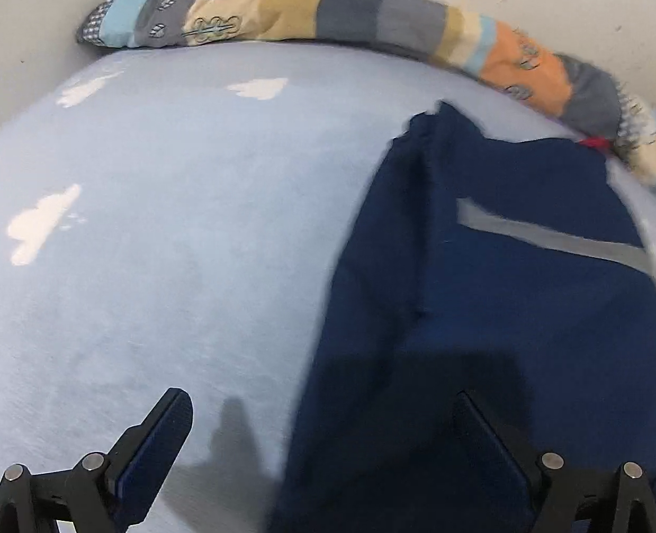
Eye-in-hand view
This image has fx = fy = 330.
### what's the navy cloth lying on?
a light blue sheet with white patches

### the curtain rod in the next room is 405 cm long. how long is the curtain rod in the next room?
405 cm long

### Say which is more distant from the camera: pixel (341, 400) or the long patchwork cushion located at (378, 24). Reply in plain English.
My answer is the long patchwork cushion located at (378, 24).

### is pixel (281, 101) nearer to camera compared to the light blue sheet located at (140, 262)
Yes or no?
no

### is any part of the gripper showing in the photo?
yes, its two dark fingers show at the bottom.

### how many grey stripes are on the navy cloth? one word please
one

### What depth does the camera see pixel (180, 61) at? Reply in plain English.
48.4 centimeters, roughly.

